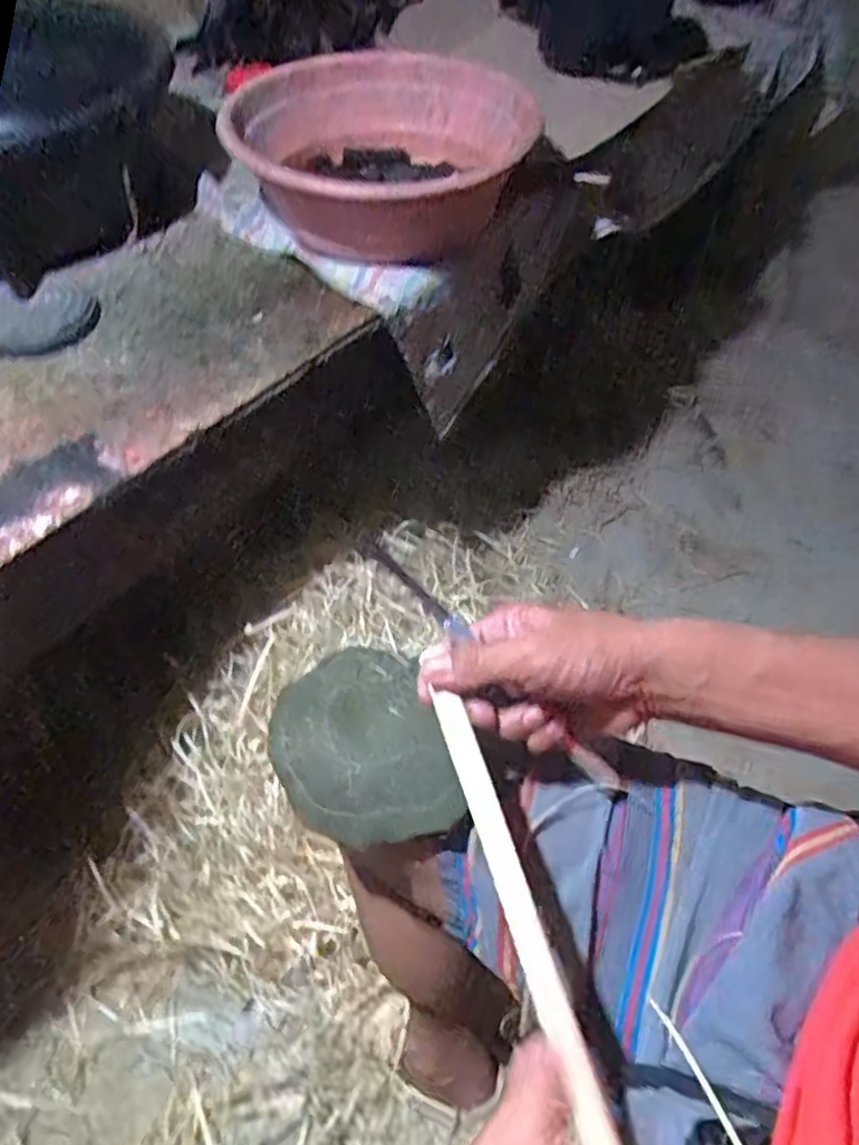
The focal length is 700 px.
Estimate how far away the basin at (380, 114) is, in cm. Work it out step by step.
Edge pixels: (216, 128), (544, 128)
Physical span ~ 34.0 cm
Span in pixels = 544 - 216 = 328 px
Distance = focal length * physical span / span in pixels = 700 * 34.0 / 328 = 72.6 cm
